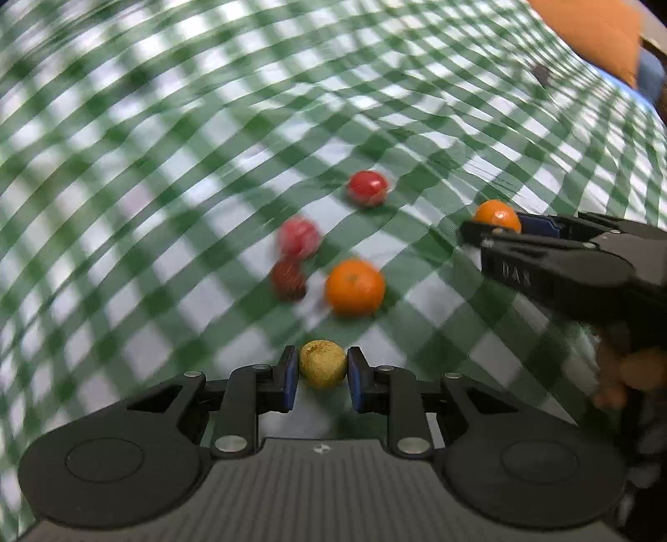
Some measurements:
[request] Check if the spot at (159, 138) is closer to camera than the spot at (444, 222). Return a boolean.
[reply] False
[request] Which is further off, the spot at (487, 57) or the spot at (91, 201)? Use a full sentence.
[reply] Ranking the spot at (487, 57) and the spot at (91, 201) by depth, the farther comes out as the spot at (487, 57).
[request] Please tell me the depth of the spot at (110, 210) as seen from the camera. In cm, please. Roughly is fine. Use a full sentence.
[reply] Measured from the camera, the spot at (110, 210) is 28 centimeters away.
[request] Depth estimate for the spot at (445, 346), please. In cm, please. Roughly is fine. Use a full sentence.
[reply] The camera is separated from the spot at (445, 346) by 18 centimeters.
[request] At what distance from the camera does the spot at (63, 296) appear? In cm, please. Roughly is fine. Use a full sentence.
[reply] The distance between the camera and the spot at (63, 296) comes out to 23 centimeters.
[request] Find the distance between the spot at (159, 138) and the spot at (445, 346). In cm, please. Roughly is fine. Use a full sentence.
[reply] The spot at (159, 138) and the spot at (445, 346) are 34 centimeters apart.
[request] How far does the spot at (444, 222) sit from the spot at (91, 201)? In cm, please. Roughly is fine. Use a full sentence.
[reply] Taking depth into account, the spot at (91, 201) and the spot at (444, 222) are 36 centimeters apart.
